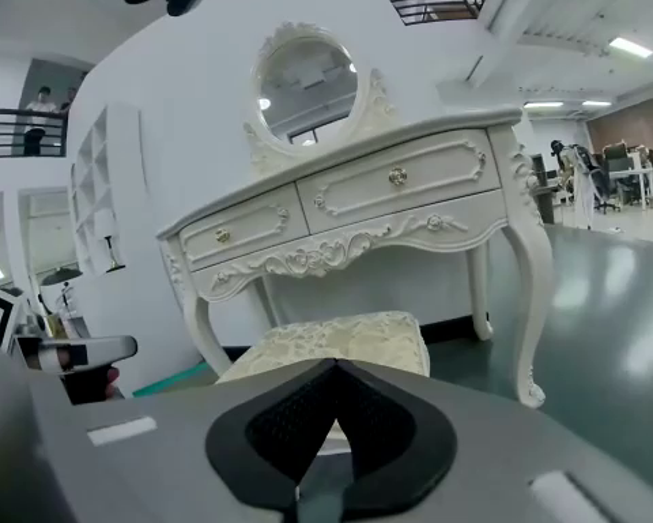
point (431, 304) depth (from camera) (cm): 77.9
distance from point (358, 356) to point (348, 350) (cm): 2.1
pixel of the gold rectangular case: No gold rectangular case visible
